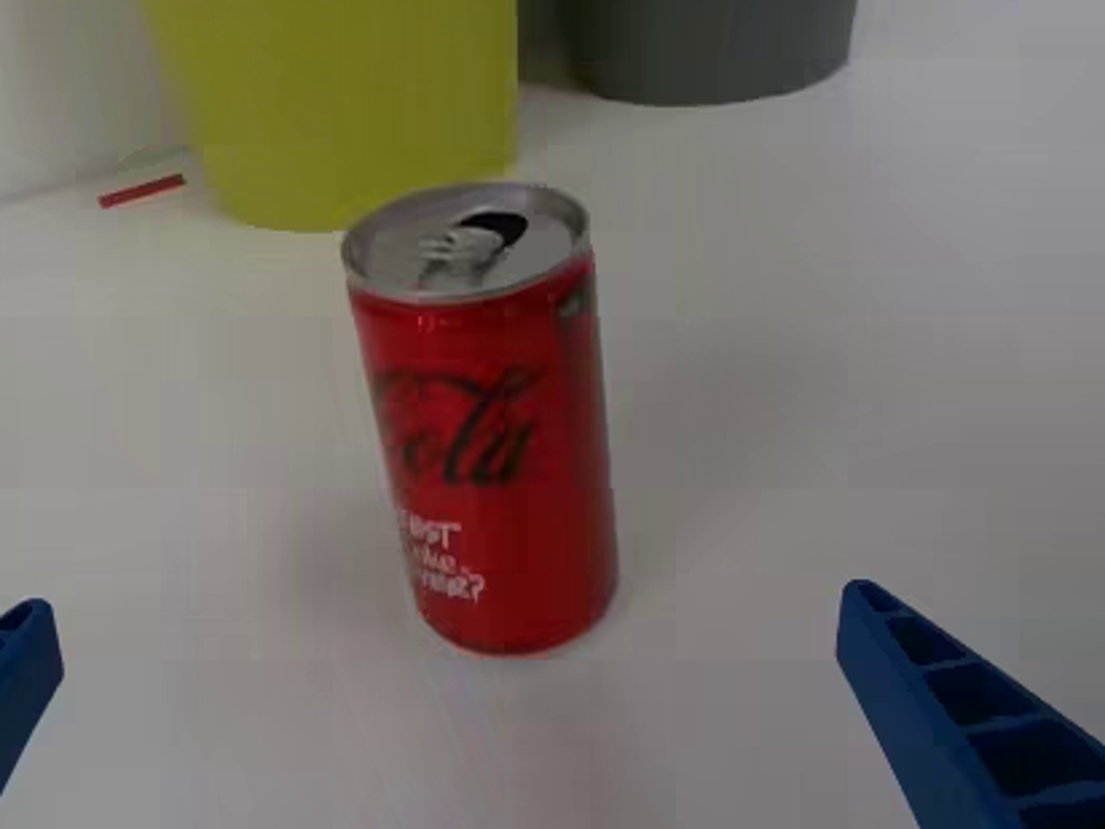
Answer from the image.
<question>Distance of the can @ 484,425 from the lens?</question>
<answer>Around 21.5 cm.</answer>
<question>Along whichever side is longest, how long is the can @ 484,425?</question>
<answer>around 11.1 cm</answer>
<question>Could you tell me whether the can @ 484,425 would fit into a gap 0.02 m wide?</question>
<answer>No.</answer>
